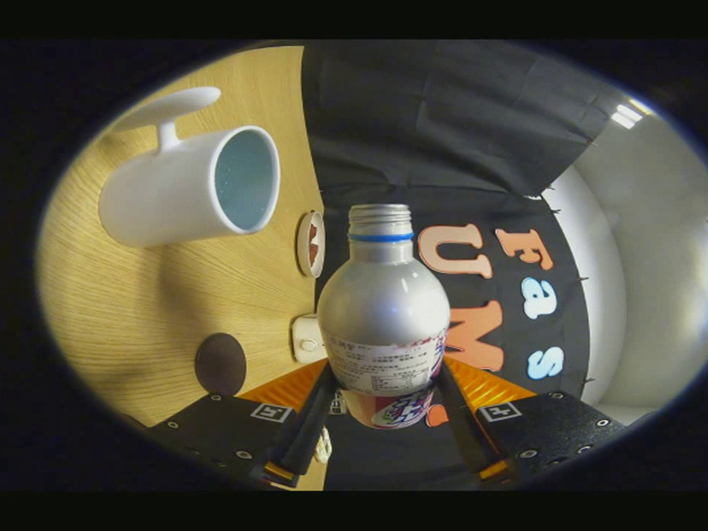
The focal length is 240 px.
Determine whether the small white block located at <308, 338> or the silver bottle located at <382, 296> is closer to the camera.
A: the silver bottle
B: the small white block
-> A
Determine whether pixel <431, 352> or pixel <565, 353> is closer to the camera.
A: pixel <431, 352>
B: pixel <565, 353>
-> A
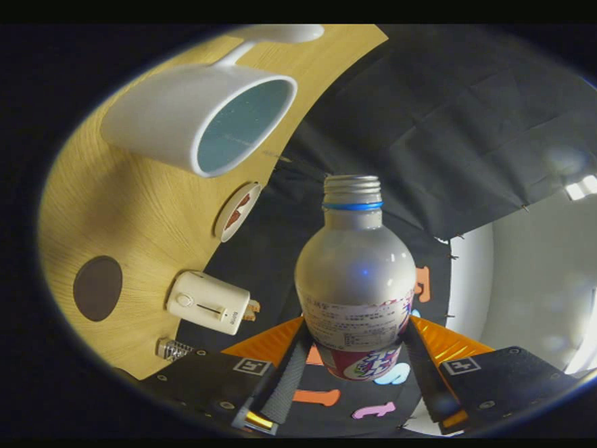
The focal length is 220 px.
Determine whether the uncapped bottle located at <354, 279> or pixel <489, 177> is closer to the camera.
A: pixel <489, 177>
B: the uncapped bottle located at <354, 279>
-> B
Determine whether pixel <312, 254> or pixel <308, 402> is closer to the camera.
A: pixel <312, 254>
B: pixel <308, 402>
-> A
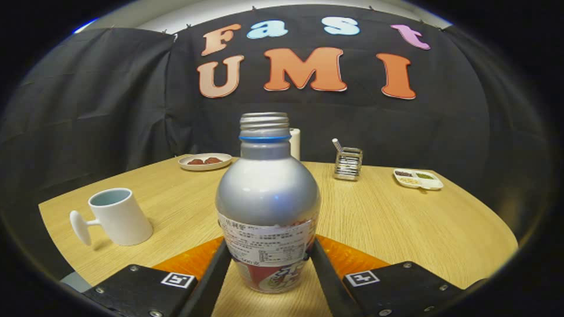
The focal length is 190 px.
Determine whether the round wooden table located at <411, 228> or the orange coaster located at <180, 263> is closer to the camera.
A: the round wooden table
B: the orange coaster
-> B
Determine whether the silver bottle located at <267, 199> or pixel <336, 235> is closer to the camera.
A: pixel <336, 235>
B: the silver bottle located at <267, 199>
-> B
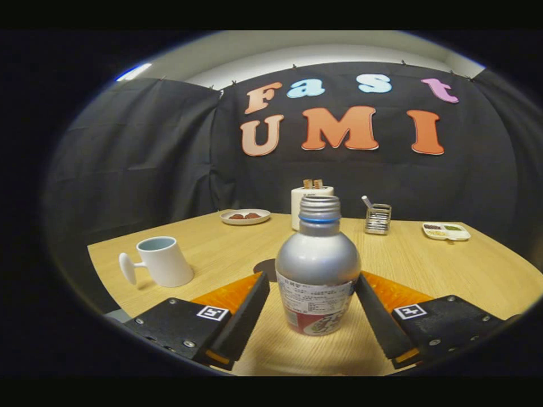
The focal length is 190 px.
Determine whether the dark round coaster located at <264, 265> or pixel <423, 289> is closer to the camera.
A: pixel <423, 289>
B: the dark round coaster located at <264, 265>
-> A
Determine whether the silver bottle located at <317, 266> or the wooden table located at <448, 277> is closer to the camera.
A: the silver bottle
B: the wooden table
-> A
